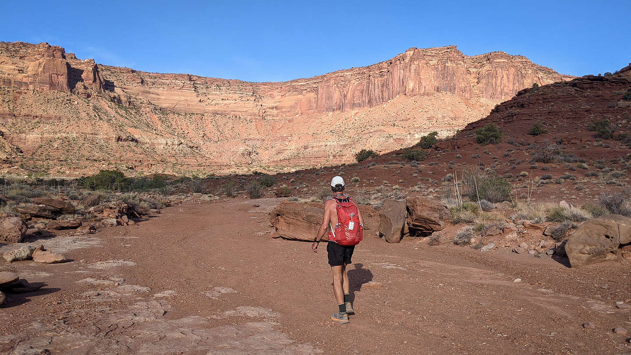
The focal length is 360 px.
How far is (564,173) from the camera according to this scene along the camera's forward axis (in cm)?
2297

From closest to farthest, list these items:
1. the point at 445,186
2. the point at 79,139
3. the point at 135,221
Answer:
the point at 135,221 < the point at 445,186 < the point at 79,139

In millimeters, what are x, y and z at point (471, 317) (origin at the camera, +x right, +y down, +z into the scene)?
(1955, 1758, 4477)

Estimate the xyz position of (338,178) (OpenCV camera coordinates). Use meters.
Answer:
(0.32, 0.02, 4.92)

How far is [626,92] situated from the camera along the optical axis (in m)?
39.7

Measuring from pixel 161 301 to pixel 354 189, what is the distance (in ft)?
65.0

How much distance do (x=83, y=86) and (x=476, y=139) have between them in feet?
269

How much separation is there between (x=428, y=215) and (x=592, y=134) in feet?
112

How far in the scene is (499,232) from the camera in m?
9.02

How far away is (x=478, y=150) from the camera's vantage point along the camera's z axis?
35250 mm

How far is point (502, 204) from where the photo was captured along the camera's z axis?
13.4 meters

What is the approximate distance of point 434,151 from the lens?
38.7m

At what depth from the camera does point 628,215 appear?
8.33 metres

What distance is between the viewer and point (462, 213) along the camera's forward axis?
10.9m

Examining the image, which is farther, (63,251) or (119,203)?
(119,203)

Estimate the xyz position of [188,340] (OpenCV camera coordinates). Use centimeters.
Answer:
(-129, 167, 365)

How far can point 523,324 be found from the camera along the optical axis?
13.8 ft

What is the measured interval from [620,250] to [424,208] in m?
4.73

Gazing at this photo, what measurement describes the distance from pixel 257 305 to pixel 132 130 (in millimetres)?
83223

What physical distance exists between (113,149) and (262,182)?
4731 cm

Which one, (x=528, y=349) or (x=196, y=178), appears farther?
(x=196, y=178)

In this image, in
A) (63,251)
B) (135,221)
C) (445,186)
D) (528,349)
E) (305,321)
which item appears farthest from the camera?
(445,186)

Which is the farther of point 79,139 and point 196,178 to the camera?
point 79,139
